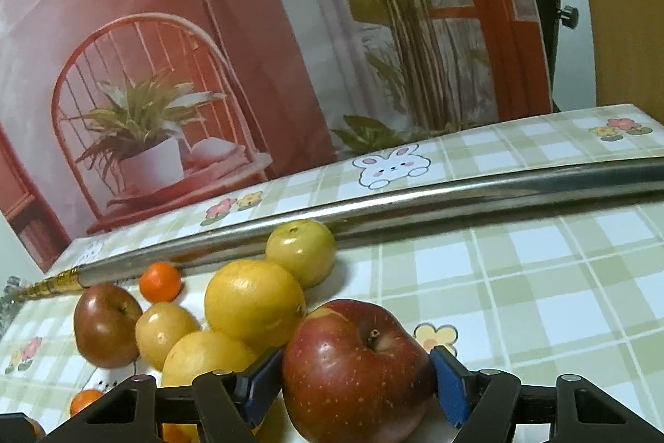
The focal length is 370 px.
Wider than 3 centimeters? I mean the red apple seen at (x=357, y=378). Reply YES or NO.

YES.

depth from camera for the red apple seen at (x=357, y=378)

11.3 centimeters.

